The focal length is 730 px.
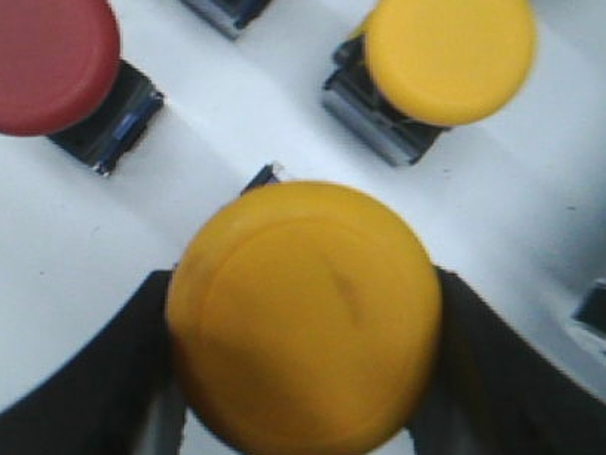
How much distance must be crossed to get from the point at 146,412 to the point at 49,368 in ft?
0.46

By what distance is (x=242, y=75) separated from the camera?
0.23 meters

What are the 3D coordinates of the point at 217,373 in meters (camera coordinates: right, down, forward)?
(-0.012, 0.021, 0.107)

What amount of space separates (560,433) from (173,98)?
0.574 ft

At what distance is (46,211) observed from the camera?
222mm

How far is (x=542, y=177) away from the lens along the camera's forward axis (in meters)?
0.24

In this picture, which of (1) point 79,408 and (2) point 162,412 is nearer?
(1) point 79,408

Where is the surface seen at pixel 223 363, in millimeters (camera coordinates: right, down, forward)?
(-11, 19, 107)

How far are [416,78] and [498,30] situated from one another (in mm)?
21

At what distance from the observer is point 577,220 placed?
237 millimetres

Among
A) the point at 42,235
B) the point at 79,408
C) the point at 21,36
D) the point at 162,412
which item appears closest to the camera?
the point at 79,408

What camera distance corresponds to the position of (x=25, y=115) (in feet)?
0.49

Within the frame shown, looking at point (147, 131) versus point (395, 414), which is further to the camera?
point (147, 131)

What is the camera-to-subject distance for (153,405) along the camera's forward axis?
0.10 metres

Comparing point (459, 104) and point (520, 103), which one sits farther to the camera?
point (520, 103)

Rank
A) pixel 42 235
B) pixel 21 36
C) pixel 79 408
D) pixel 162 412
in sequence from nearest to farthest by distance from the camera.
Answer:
pixel 79 408 < pixel 162 412 < pixel 21 36 < pixel 42 235

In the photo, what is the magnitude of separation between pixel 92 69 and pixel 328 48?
0.10 meters

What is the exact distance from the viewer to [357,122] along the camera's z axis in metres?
0.22

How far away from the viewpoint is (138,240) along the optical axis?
224mm

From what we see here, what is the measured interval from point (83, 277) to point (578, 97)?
0.549 ft

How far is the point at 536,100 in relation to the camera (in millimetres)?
236

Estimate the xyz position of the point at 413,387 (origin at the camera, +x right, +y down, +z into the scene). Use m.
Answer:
(0.016, 0.023, 0.109)

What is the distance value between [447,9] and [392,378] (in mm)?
88
